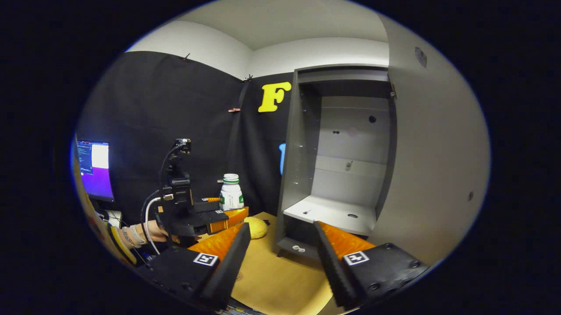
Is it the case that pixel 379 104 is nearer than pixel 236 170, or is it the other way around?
pixel 379 104

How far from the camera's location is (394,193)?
261mm

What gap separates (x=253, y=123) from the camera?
3.433 ft

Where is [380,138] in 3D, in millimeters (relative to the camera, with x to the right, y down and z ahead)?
(447, -115, 516)

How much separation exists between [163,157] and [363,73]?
126.1cm

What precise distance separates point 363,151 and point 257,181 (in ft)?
2.485

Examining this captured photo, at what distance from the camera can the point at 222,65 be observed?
1.069 meters

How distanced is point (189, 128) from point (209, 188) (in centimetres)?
54.9

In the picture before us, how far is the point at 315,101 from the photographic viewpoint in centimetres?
59.3

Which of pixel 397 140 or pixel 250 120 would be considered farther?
pixel 250 120

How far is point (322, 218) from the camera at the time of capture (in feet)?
1.428

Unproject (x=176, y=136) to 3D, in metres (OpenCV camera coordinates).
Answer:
(-0.765, -0.203, 0.799)

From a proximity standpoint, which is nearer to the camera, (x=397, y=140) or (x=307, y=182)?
(x=397, y=140)

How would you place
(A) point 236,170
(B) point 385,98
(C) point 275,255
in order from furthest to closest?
1. (A) point 236,170
2. (C) point 275,255
3. (B) point 385,98

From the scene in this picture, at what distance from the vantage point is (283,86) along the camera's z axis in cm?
93.1

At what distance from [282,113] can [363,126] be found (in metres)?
0.577

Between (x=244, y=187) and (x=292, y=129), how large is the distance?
0.794m

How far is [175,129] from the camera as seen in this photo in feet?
2.590

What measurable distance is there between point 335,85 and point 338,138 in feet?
0.926

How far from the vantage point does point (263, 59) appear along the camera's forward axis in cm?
127.2

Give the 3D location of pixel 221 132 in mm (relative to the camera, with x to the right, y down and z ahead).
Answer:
(-488, -261, 1039)

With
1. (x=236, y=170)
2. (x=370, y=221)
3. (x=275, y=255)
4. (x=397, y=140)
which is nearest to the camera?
(x=397, y=140)

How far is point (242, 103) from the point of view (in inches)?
42.96
